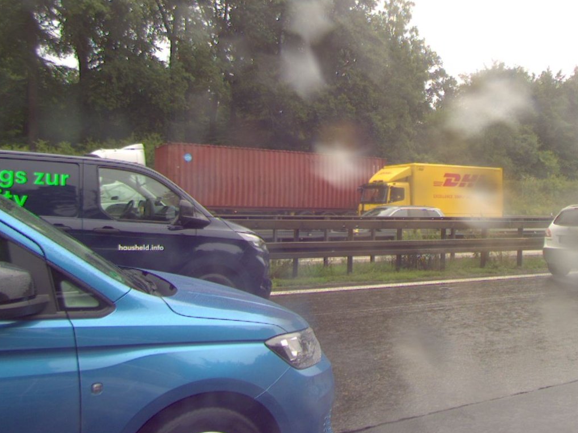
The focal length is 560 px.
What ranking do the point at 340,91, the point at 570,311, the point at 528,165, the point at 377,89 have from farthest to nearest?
the point at 528,165
the point at 377,89
the point at 340,91
the point at 570,311

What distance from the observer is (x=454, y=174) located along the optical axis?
28.0 metres

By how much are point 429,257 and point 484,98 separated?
64.3 m

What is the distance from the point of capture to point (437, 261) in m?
13.2

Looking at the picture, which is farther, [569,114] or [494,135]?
[569,114]

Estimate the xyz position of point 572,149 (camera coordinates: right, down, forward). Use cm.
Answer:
(3965, -905, 7573)

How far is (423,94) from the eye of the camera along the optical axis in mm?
66336

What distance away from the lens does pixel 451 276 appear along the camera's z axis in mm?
11412

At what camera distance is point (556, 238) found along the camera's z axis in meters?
11.3

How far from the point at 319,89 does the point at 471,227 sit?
1467 inches

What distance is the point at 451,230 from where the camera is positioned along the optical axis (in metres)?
14.9

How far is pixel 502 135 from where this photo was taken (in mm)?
64926

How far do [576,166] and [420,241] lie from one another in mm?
74607

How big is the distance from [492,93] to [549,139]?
9.84 m

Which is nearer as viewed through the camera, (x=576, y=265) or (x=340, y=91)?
(x=576, y=265)

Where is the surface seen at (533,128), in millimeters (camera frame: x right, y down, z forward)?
(32937, -11424, 73189)

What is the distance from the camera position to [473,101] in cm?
7219

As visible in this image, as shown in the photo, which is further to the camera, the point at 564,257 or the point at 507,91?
the point at 507,91

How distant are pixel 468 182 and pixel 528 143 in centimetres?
4177

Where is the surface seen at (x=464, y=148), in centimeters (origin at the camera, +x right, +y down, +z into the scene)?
(2039, -759, 6350)

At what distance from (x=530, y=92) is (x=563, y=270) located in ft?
228

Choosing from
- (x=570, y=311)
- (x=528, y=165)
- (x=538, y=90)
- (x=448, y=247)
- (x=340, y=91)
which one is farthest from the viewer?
(x=538, y=90)

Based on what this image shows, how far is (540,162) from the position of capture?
2693 inches
